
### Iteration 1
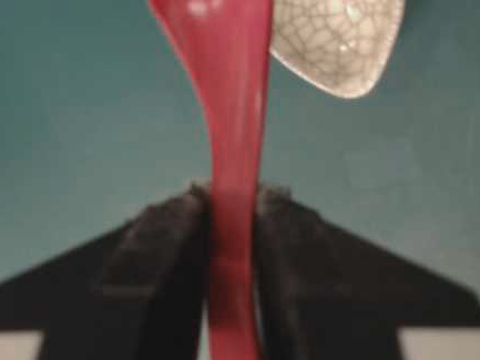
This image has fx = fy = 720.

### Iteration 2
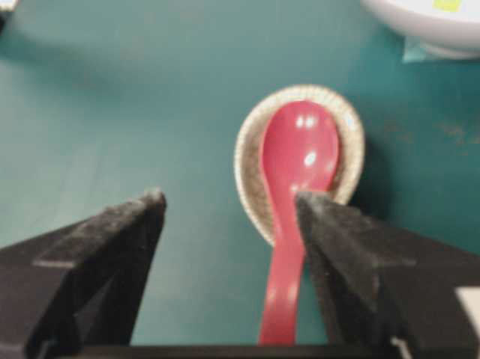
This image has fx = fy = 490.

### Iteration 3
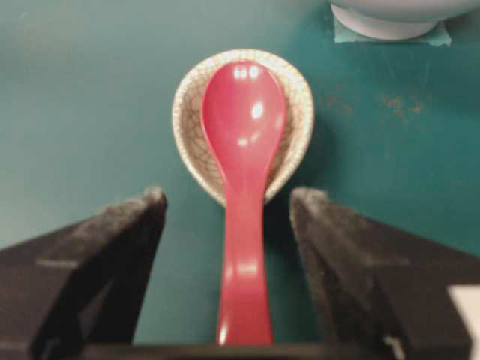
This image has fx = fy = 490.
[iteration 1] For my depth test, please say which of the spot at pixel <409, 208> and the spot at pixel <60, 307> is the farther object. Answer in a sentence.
From the camera's viewpoint, the farther of the spot at pixel <409, 208> and the spot at pixel <60, 307> is the spot at pixel <409, 208>.

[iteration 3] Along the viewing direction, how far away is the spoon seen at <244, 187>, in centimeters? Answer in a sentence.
The depth of the spoon seen at <244, 187> is 20.9 cm.

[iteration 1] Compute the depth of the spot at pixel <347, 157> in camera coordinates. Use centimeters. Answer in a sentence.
Along the camera's viewing axis, the spot at pixel <347, 157> is 30.5 cm out.

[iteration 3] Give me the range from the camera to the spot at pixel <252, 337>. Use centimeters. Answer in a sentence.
The camera sees the spot at pixel <252, 337> at a depth of 15.5 cm.

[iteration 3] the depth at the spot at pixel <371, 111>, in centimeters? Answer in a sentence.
The camera's distance to the spot at pixel <371, 111> comes out to 26.3 cm.

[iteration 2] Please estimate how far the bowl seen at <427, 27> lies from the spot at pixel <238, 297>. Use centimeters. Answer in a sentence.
A string stretched from the bowl seen at <427, 27> to the spot at pixel <238, 297> would measure 15.9 cm.

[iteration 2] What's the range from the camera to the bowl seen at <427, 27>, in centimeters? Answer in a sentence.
The distance between the lens and the bowl seen at <427, 27> is 22.2 cm.

